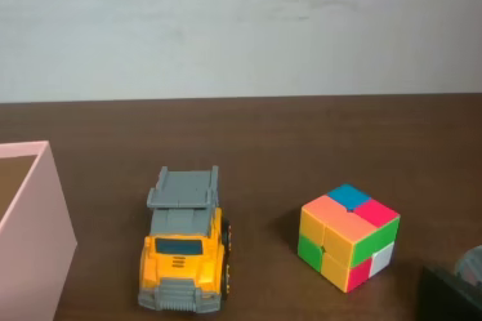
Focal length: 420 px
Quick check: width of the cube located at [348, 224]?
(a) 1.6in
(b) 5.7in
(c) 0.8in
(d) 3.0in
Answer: (d)
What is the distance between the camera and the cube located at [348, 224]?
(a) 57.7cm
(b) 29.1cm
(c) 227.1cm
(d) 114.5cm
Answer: (b)
